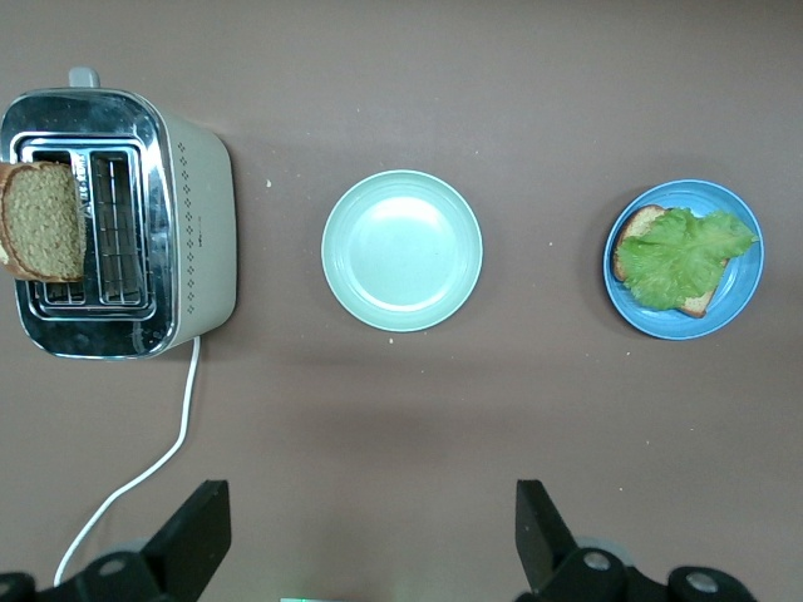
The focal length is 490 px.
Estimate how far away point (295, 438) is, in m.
0.662
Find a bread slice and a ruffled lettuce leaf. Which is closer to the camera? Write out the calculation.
Bread slice: pixel (43, 245), depth: about 42.9 cm
Ruffled lettuce leaf: pixel (673, 264), depth: about 58.7 cm
Depths: 42.9 < 58.7
Closer to the camera: bread slice
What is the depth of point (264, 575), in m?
0.694
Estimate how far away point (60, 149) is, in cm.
43.4
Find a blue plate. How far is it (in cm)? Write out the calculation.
Pixel: (704, 197)
Edge pixels: (625, 318), (741, 202)
Apparent size = sqrt((741 - 625)^2 + (318 - 202)^2) = 164 px
Actual size: about 19.9 cm
Depth = focal length * actual size / apparent size = 490 * 19.9 / 164 = 59.5 cm
